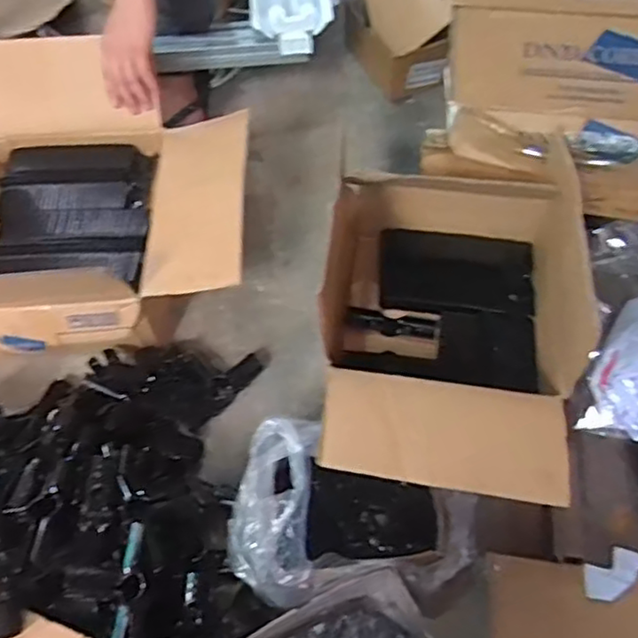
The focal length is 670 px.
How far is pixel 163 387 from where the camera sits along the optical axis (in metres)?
0.877

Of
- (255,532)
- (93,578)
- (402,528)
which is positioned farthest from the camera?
(402,528)

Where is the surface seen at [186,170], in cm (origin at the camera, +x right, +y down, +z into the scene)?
(-18.4, -20.6, 93.5)

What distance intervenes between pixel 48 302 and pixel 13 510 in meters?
0.279

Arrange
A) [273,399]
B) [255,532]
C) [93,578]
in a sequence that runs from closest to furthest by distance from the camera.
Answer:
[93,578], [255,532], [273,399]

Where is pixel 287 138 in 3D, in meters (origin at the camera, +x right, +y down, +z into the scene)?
(-0.054, -0.312, 1.166)

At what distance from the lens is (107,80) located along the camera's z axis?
97.6 centimetres

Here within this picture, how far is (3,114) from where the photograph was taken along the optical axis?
1.001 metres

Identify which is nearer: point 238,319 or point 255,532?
point 255,532

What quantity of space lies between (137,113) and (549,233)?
613mm

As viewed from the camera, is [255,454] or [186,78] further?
[186,78]

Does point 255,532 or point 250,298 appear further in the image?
point 250,298

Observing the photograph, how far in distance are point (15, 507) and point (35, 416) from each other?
18.8 centimetres

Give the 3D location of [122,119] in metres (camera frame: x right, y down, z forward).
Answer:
(-0.295, -0.301, 1.013)

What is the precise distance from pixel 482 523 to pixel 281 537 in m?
0.253

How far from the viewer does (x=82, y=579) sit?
65.0 centimetres

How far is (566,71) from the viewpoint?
29.34 inches

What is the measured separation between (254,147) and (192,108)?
5.01 inches

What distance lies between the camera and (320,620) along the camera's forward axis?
741mm

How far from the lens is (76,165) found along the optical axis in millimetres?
1044

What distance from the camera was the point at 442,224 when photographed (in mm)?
1016

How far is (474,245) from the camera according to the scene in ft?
3.329

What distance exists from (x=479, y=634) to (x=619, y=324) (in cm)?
40.8
